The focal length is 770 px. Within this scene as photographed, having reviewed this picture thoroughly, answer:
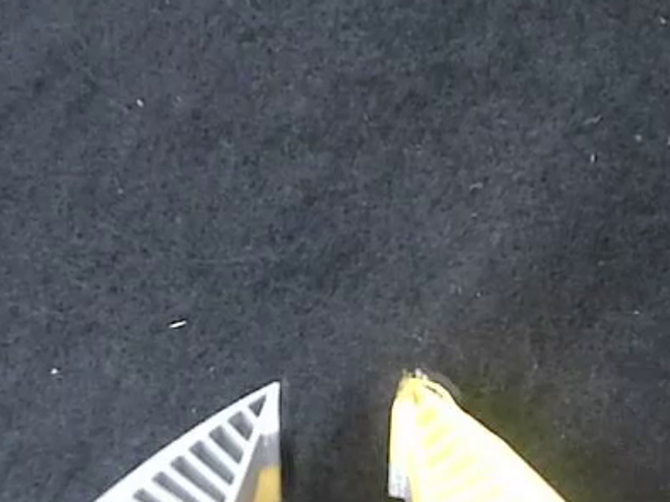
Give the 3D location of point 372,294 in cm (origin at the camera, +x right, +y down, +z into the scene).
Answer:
(0.7, 0.8, 13.7)

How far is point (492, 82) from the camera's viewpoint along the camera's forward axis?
0.145 meters

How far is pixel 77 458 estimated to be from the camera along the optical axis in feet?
0.438

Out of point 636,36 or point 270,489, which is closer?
point 270,489

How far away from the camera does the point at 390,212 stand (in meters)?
0.140

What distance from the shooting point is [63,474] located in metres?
0.133

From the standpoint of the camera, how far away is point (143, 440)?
0.134 m

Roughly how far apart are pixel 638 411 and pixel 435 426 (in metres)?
0.039

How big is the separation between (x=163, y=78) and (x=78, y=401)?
0.063 metres

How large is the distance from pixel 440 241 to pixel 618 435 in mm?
44

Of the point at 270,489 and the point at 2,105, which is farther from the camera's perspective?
the point at 2,105

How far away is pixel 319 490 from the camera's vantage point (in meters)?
0.129

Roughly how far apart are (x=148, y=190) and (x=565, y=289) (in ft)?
0.256

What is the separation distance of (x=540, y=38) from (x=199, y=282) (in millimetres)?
78

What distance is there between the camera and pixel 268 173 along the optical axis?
0.473 feet

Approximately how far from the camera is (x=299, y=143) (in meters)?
0.145

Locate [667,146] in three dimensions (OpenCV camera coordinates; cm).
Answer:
(5.9, -1.9, 14.0)

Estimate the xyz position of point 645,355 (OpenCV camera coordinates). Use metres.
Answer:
(0.053, 0.018, 0.131)

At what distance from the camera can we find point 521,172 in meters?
0.141

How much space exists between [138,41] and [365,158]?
0.051 m
